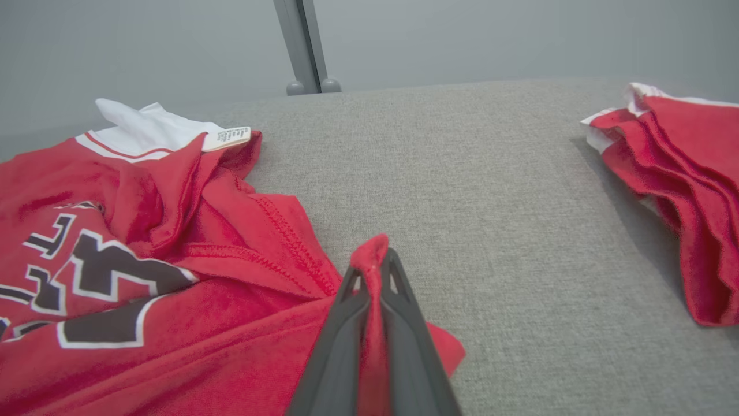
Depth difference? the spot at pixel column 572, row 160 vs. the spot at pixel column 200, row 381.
0.086 m

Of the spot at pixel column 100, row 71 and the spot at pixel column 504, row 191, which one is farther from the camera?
the spot at pixel column 100, row 71

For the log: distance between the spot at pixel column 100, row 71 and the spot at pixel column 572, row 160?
0.832 m

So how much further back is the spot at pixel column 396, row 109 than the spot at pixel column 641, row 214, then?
0.102 m

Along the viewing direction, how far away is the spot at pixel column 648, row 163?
0.149 m

